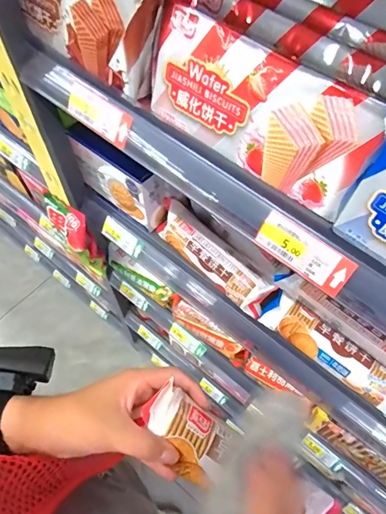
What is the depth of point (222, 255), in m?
0.566
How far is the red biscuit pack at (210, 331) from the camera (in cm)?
78.3
